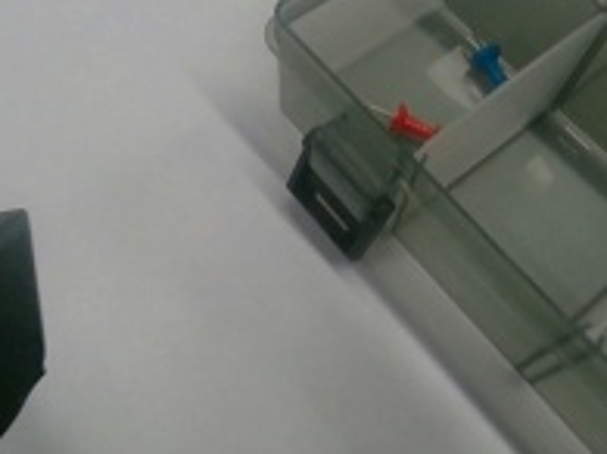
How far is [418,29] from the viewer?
0.203 meters

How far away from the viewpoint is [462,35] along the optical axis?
0.664 ft

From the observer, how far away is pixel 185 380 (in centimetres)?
16.1

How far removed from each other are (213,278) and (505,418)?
7.8cm

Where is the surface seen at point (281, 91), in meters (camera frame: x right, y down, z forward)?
(-0.006, -0.036, 0.180)

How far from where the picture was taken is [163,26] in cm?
20.2

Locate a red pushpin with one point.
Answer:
(412, 122)

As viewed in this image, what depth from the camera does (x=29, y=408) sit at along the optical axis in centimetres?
15.7

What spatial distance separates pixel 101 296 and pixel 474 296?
0.296ft

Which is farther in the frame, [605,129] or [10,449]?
[605,129]

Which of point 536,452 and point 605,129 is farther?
point 605,129

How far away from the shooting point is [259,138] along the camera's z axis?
0.188 m

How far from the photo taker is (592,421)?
148 millimetres

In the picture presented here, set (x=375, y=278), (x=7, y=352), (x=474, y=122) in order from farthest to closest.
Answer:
(x=375, y=278)
(x=474, y=122)
(x=7, y=352)

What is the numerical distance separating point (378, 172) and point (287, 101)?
4.3 cm

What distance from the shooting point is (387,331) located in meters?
0.168

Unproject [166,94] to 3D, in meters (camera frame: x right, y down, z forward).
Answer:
(-0.039, -0.038, 0.193)

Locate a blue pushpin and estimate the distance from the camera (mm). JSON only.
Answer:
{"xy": [484, 63], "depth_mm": 193}

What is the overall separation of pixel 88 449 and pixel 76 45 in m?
0.115
